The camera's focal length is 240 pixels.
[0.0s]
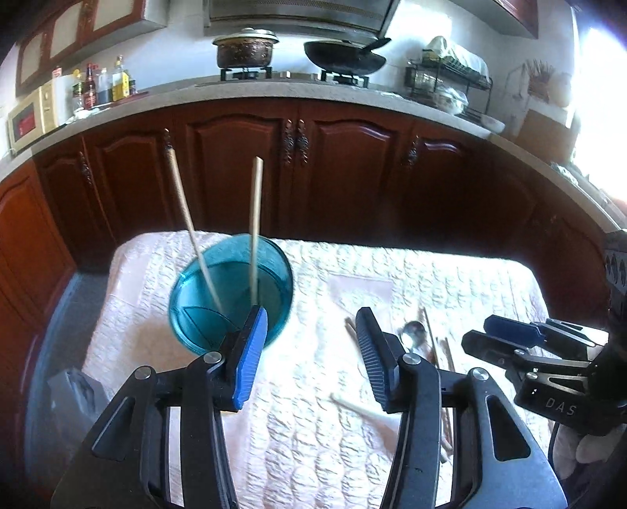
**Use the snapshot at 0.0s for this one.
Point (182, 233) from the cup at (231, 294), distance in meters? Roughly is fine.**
That's roughly 0.19 m.

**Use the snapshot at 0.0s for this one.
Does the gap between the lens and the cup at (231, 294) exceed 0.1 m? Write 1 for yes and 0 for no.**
1

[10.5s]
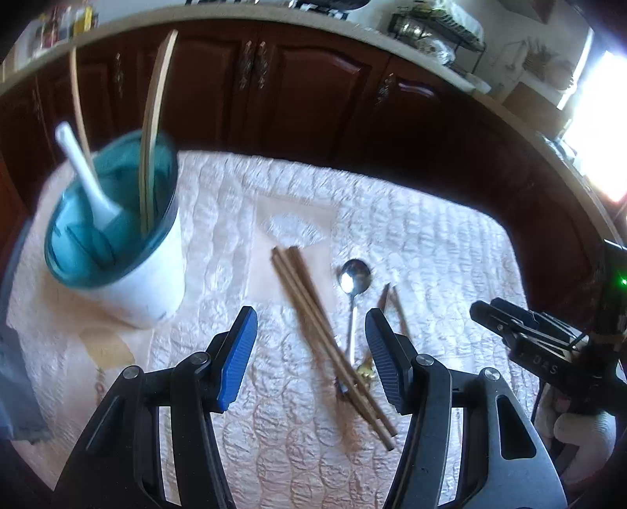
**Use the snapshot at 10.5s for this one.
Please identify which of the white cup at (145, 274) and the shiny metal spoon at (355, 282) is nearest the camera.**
The white cup is in front.

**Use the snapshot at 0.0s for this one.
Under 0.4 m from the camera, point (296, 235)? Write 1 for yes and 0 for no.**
0

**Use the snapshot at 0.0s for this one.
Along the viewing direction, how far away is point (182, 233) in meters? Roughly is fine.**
It's roughly 0.37 m from the lens.

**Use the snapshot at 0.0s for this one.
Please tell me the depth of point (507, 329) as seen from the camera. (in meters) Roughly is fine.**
That's 0.14 m.

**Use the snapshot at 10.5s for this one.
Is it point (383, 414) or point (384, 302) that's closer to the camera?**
Point (383, 414) is in front.

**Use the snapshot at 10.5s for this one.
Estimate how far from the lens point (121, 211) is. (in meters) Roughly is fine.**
Roughly 0.15 m from the viewpoint.

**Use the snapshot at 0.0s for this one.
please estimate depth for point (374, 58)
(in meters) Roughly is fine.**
Maybe 0.64 m.

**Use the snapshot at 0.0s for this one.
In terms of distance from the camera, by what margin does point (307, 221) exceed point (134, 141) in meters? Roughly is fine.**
Looks like 0.33 m.

